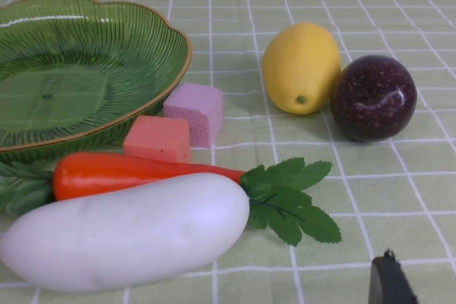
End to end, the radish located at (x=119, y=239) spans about 0.13m.
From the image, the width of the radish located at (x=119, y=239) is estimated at 0.05m.
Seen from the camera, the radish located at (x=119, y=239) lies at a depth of 0.22m.
